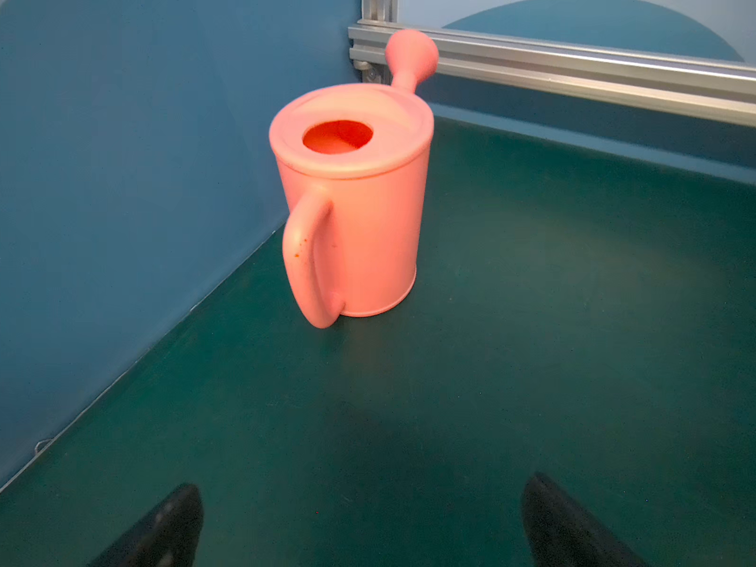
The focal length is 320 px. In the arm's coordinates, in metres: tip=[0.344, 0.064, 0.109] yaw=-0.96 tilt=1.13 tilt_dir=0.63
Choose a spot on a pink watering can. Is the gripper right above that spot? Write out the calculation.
Pink watering can: pixel (349, 136)
Where the gripper would land: (361, 527)
Gap right in the image ≈ -0.001 m
Gap up in the image ≈ 0.174 m
Image right, in the arm's axes = (cos(yaw), sin(yaw)) = (cos(-0.96), sin(-0.96)) = (0.574, -0.819)
Image up, in the arm's axes = (-sin(yaw), cos(yaw)) = (0.819, 0.574)
Move = gap right × image right + gap up × image up = -0.001 × (0.574, -0.819) + 0.174 × (0.819, 0.574) = (0.142, 0.101) m
Target = tip + move = (0.344, 0.064) + (0.142, 0.101) = (0.486, 0.165) m
Distance to move = √(0.142² + 0.101²) = 0.174 m
Lined up (within 0.02 m)? 0.174 ≥ 0.02, so no
